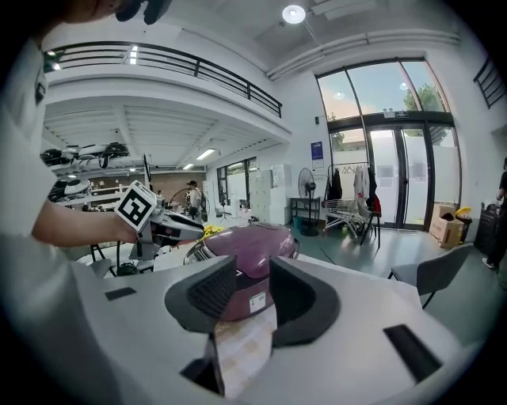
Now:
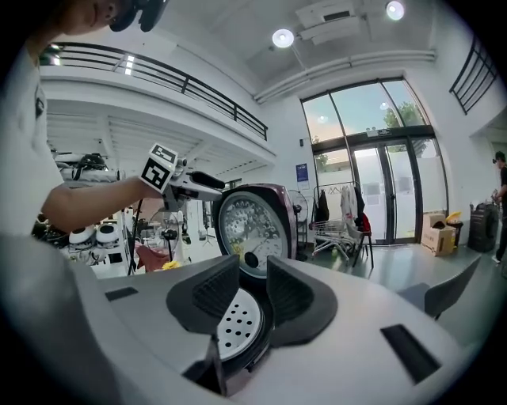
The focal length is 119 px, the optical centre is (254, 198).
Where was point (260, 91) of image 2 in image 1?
[272, 67]
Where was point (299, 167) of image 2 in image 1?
[314, 145]
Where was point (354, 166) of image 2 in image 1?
[369, 146]
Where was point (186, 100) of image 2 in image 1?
[199, 82]
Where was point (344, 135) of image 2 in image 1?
[361, 114]
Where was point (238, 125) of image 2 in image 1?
[251, 103]
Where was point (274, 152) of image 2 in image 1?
[289, 129]
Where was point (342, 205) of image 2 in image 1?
[355, 184]
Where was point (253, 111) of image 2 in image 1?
[267, 88]
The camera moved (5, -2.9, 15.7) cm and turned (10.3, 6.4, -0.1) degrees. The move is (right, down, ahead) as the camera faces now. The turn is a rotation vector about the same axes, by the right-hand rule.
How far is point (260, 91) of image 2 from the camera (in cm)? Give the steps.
In image 1: (272, 67)
Lens distortion: too large to triangulate
Estimated depth ≈ 329.6 cm
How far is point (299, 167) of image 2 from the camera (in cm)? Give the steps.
In image 1: (314, 145)
Lens distortion: too large to triangulate
Estimated depth ≈ 299.3 cm
